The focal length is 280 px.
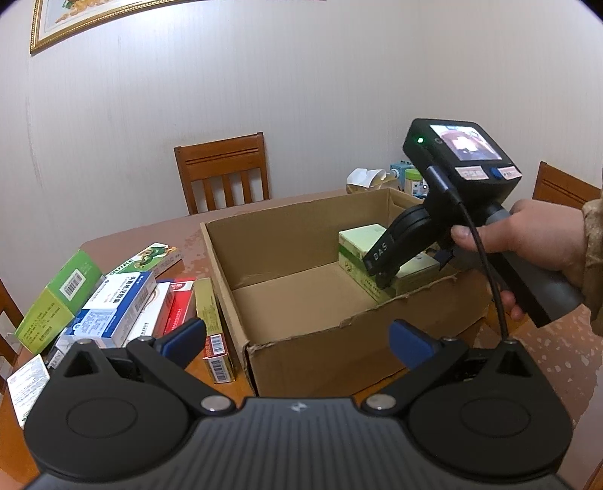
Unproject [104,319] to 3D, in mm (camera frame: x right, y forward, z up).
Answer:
(-195, 229, -65)

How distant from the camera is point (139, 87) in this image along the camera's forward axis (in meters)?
0.881

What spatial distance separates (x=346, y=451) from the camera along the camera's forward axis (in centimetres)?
4.4

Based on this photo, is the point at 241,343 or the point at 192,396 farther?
the point at 241,343

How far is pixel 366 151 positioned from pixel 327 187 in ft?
0.944

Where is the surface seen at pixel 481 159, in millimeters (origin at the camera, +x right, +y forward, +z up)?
(115, 142, 60)

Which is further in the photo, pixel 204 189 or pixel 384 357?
pixel 204 189

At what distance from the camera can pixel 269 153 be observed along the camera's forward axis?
120.8 cm

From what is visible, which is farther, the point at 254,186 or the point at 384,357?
the point at 254,186

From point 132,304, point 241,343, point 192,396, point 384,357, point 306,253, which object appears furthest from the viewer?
point 306,253

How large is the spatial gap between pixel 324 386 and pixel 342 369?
20 millimetres

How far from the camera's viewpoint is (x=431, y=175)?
0.147 meters

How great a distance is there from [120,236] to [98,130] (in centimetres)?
70.4

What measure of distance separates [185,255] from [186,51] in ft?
3.187

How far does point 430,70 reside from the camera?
4.027 ft

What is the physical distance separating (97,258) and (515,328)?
0.752 metres

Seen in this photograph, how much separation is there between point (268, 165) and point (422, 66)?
42.23 inches

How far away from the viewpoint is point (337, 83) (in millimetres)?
1154

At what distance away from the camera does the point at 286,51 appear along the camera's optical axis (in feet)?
3.323

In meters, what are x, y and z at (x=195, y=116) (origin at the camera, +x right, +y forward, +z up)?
(-0.430, 1.027, 0.582)

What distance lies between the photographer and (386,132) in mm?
1350

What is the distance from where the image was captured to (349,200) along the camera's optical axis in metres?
0.395

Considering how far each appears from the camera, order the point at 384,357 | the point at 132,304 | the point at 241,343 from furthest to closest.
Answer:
1. the point at 132,304
2. the point at 384,357
3. the point at 241,343
